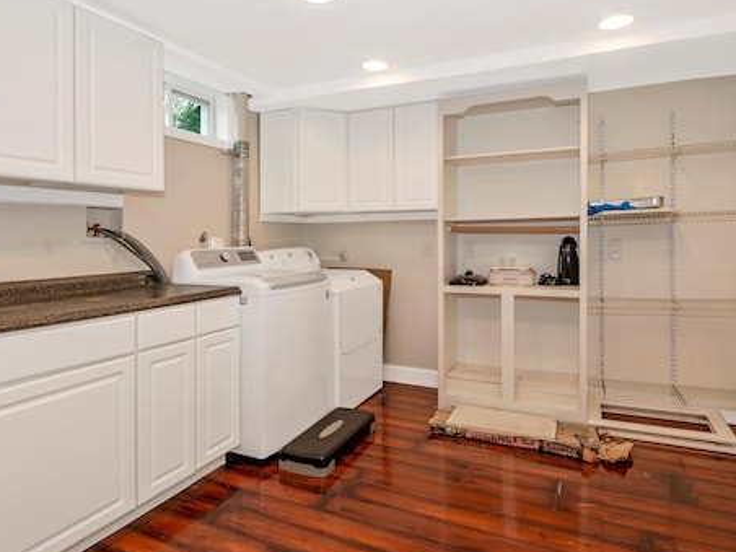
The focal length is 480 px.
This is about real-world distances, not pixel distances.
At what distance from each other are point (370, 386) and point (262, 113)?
89.4 inches

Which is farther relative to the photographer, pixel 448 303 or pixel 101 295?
pixel 448 303

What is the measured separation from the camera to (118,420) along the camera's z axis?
1.95 metres

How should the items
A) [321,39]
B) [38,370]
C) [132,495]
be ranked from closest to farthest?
[38,370] < [132,495] < [321,39]

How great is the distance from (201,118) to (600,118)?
9.22 ft

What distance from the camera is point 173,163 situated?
297 cm

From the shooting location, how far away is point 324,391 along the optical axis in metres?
3.16

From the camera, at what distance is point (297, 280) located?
2813mm

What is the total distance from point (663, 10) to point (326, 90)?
2.03m

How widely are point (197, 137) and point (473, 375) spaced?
2.56 metres

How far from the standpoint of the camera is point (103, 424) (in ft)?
6.20

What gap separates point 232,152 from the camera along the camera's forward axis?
341 centimetres

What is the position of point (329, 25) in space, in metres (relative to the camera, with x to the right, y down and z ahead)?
(-0.20, -1.30, 2.38)

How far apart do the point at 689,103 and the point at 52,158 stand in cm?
363

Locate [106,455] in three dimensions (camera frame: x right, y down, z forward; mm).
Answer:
(-1003, 680, 1915)

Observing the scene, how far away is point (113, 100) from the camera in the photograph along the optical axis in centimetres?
220

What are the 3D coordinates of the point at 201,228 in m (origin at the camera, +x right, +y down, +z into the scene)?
(-1.12, -0.33, 3.21)

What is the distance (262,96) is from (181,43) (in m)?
0.94

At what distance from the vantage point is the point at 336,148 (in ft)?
12.1

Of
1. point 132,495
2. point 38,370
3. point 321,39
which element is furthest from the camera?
point 321,39

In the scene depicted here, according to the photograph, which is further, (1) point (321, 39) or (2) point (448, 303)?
(2) point (448, 303)

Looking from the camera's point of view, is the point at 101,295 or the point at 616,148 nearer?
the point at 101,295

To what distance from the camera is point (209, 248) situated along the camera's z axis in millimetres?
3117
